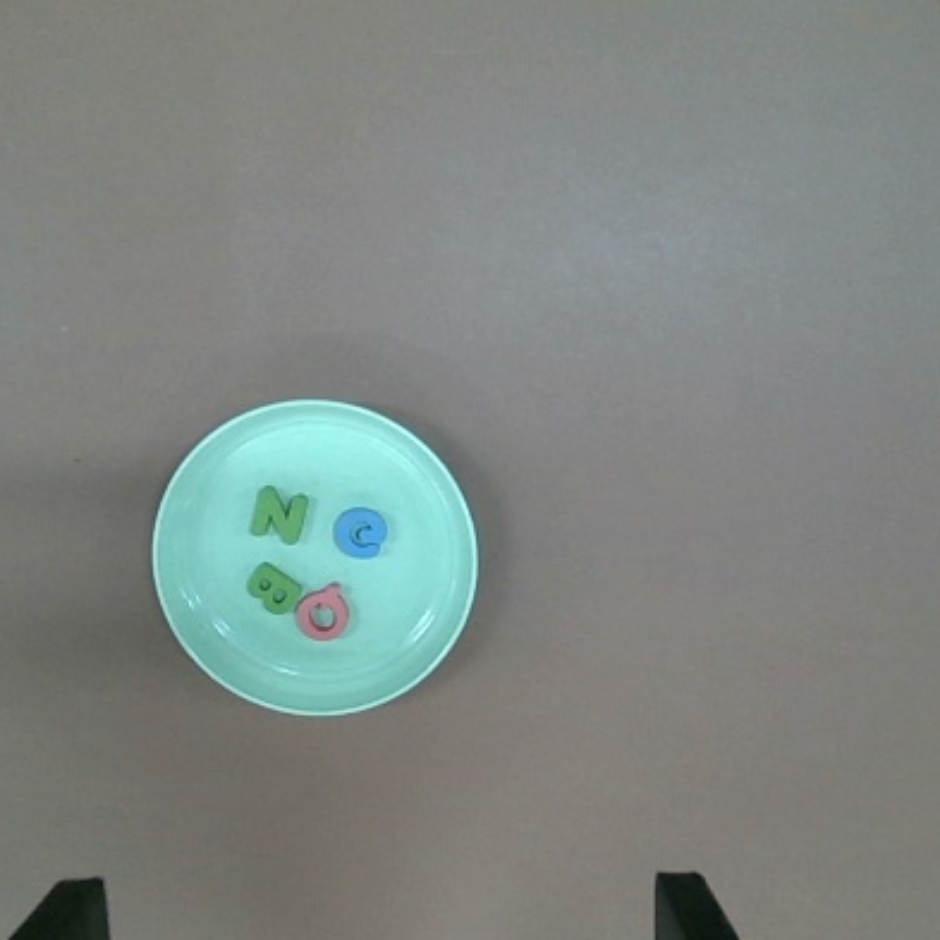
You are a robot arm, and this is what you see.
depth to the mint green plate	57 centimetres
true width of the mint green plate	20 centimetres
